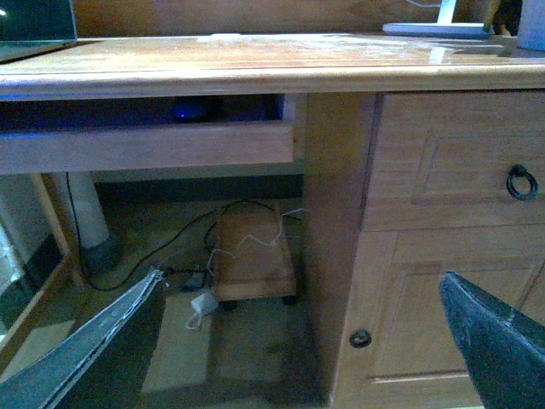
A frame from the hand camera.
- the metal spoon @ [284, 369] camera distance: Not found
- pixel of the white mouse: White mouse not found
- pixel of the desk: [256, 72]
